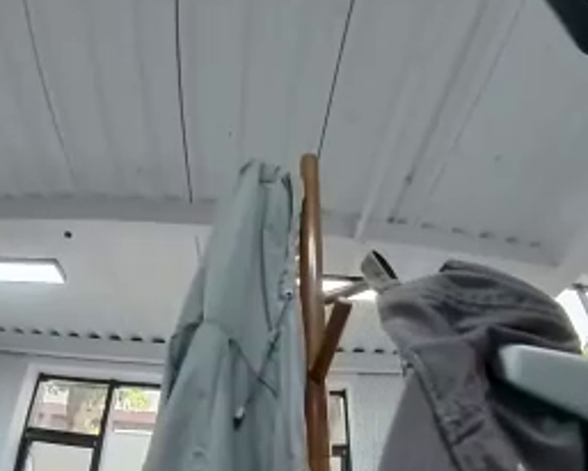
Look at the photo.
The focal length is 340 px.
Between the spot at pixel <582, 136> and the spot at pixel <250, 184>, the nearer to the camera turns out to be the spot at pixel <250, 184>.
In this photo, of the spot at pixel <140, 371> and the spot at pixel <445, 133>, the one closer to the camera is the spot at pixel <445, 133>.
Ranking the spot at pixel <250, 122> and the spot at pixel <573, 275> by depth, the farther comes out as the spot at pixel <573, 275>.
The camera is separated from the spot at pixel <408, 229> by 2.23 meters.
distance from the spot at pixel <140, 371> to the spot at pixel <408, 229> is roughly 3.02 meters
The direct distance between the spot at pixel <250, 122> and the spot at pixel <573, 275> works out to 2.58 meters.
